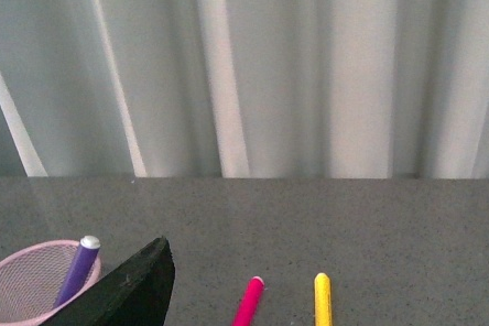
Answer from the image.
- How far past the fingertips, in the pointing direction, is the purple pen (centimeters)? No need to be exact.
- Around 17 centimetres.
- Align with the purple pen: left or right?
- Left.
